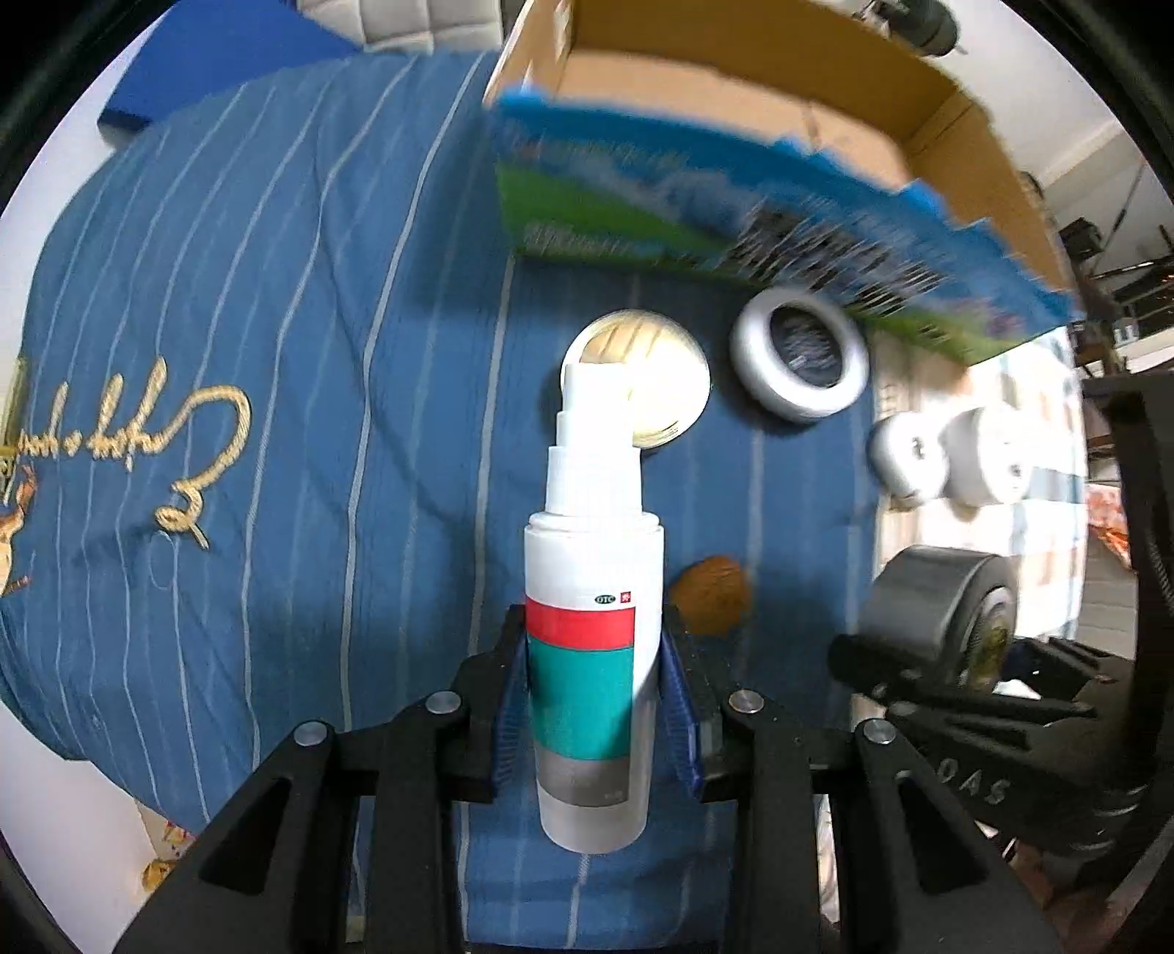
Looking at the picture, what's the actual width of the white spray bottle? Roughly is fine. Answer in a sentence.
The real-world width of the white spray bottle is close to 30 mm.
